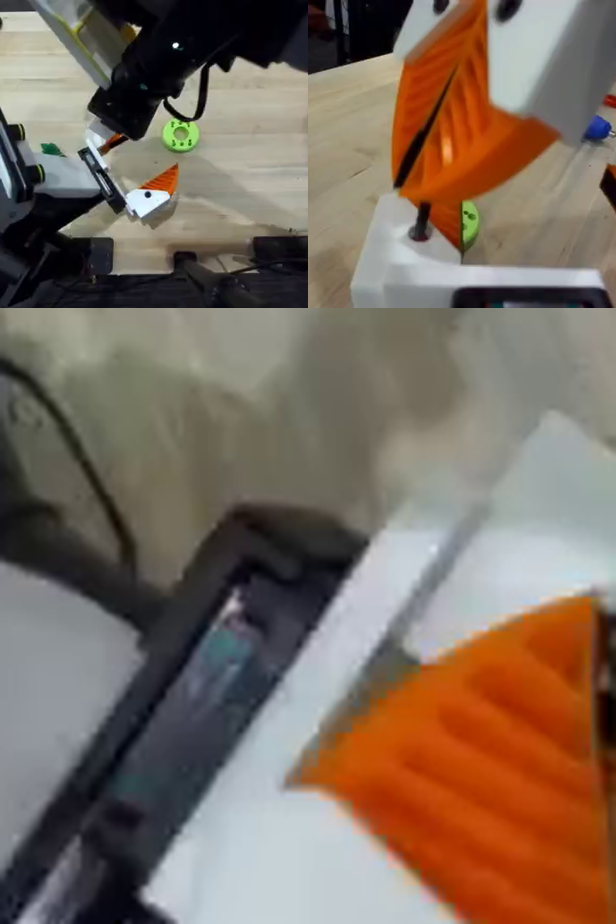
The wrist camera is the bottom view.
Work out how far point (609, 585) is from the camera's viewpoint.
20.5 cm
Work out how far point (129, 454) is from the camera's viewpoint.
42.3 cm
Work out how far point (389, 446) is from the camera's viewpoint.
40.0 cm
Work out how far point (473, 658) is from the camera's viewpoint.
16.1 cm
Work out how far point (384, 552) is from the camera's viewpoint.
20.7 cm
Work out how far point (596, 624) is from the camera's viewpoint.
16.5 cm
